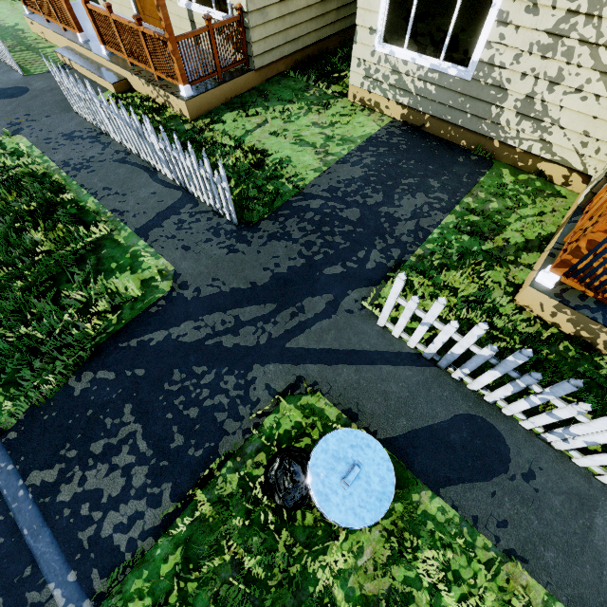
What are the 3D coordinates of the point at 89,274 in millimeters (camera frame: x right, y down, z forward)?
(-3232, -437, 4586)

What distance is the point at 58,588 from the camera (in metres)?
2.80

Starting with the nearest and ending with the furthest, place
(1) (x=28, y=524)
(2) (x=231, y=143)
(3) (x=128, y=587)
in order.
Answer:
(3) (x=128, y=587), (1) (x=28, y=524), (2) (x=231, y=143)

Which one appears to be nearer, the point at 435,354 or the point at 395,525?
the point at 395,525

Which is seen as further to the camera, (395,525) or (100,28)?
(100,28)

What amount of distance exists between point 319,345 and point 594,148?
209 inches

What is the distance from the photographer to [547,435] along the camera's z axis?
321 cm

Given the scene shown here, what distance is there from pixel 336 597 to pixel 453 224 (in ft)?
16.3

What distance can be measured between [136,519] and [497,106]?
778 cm

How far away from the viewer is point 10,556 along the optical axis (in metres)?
2.92

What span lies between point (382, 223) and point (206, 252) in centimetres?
287

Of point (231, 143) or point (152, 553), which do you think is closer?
point (152, 553)

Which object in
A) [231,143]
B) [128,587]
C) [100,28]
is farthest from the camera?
[100,28]

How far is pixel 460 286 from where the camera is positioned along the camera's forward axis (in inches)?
169

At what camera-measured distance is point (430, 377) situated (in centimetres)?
369

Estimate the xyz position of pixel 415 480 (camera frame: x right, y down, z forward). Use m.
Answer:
(1.12, 1.77, 3.03)

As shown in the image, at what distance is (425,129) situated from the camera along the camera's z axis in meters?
6.28

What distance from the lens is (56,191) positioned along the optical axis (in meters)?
5.59

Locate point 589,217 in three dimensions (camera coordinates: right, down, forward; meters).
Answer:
(3.62, -1.09, 3.84)

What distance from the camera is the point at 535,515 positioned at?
296cm

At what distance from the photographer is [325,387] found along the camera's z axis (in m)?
3.62

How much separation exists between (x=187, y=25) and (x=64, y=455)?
9664mm

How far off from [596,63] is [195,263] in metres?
6.29
